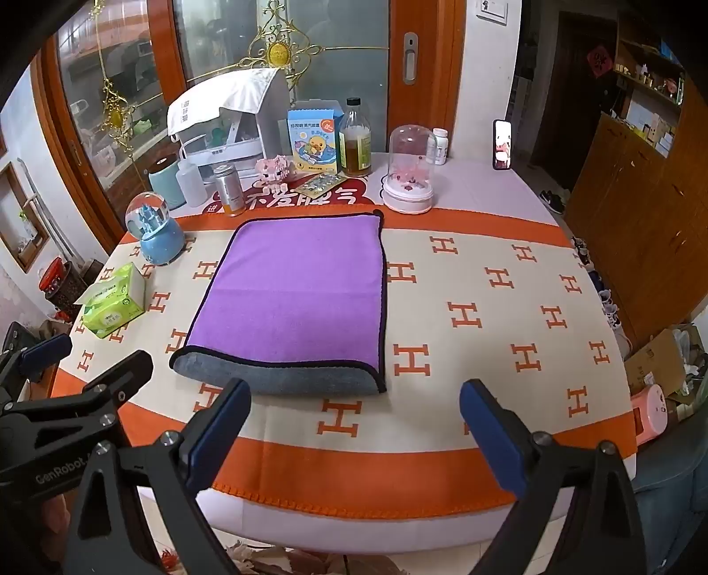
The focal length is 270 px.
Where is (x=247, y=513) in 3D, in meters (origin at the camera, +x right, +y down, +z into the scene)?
(-0.126, 0.244, 0.228)

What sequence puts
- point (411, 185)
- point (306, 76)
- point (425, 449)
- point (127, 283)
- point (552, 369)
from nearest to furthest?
point (425, 449) < point (552, 369) < point (127, 283) < point (411, 185) < point (306, 76)

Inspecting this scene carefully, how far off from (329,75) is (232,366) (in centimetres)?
76.7

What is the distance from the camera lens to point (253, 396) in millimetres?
316

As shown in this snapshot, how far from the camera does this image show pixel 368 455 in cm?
27.5

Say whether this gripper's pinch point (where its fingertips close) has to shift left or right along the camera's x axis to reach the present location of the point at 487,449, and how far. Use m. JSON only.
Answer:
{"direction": "right", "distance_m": 0.049}

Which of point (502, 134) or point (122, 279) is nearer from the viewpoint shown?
point (122, 279)

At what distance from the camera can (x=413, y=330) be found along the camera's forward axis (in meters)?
0.369

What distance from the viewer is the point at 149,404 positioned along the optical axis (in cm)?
29.8

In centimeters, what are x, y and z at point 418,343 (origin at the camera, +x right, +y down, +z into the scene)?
(8.6, 5.3, 35.8)

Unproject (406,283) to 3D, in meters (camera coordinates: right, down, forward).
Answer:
(0.081, -0.033, 0.418)

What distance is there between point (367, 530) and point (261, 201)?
0.641 meters

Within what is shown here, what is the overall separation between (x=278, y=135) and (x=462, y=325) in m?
0.672

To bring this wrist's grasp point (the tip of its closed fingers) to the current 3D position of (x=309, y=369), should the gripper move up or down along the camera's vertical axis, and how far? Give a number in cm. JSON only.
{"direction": "down", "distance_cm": 4.3}

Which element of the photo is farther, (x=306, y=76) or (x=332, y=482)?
(x=306, y=76)

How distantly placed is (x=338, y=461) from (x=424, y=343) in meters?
0.190

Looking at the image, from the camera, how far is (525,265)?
0.439 m

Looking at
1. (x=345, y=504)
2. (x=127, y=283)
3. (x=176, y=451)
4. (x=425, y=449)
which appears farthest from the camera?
(x=127, y=283)

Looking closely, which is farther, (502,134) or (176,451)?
(502,134)

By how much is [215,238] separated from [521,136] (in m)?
3.585

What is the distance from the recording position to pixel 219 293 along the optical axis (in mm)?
407

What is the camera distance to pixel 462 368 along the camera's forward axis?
333 millimetres

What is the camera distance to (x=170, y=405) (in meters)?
0.301

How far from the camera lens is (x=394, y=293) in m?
0.407

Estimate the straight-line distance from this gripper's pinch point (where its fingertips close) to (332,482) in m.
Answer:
0.209

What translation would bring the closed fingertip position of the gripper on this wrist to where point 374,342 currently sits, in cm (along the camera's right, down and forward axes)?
(2.4, 1.4, 22.7)

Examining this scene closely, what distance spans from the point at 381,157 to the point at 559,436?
2.530ft
